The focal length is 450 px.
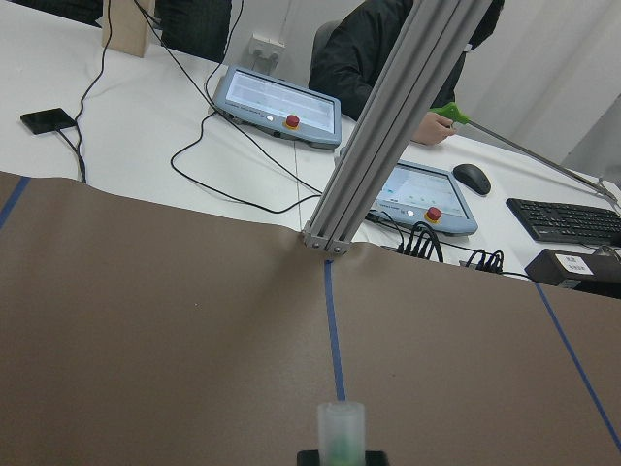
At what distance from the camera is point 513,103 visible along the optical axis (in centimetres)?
245.9

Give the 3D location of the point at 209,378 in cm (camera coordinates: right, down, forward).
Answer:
(-10.4, 14.7, 46.4)

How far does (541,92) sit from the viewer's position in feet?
7.64

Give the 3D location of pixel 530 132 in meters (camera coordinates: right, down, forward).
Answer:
(1.164, -0.543, 2.385)

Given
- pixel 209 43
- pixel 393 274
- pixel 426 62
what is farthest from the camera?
pixel 209 43

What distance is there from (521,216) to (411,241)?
47.4cm

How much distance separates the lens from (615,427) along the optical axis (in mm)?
612

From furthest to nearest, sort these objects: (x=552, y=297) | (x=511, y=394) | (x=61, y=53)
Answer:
(x=61, y=53)
(x=552, y=297)
(x=511, y=394)

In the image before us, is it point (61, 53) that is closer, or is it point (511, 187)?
point (61, 53)

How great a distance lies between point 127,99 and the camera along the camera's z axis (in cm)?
93.0

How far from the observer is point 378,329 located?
1.926 feet

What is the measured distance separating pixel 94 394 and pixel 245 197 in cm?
48.8

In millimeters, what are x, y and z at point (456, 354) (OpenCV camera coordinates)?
(196, 161, 605)

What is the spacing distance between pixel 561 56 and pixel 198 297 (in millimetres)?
2376

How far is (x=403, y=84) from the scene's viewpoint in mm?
481

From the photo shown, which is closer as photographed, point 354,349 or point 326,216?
point 354,349

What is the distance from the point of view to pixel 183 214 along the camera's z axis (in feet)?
2.00

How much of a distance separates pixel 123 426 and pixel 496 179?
45.12 inches

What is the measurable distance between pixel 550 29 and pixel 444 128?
1513 mm

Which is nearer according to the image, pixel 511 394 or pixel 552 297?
pixel 511 394

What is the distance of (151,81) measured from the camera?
39.82 inches

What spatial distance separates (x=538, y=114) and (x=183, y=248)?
91.51 inches

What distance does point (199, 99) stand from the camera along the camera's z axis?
3.359 feet
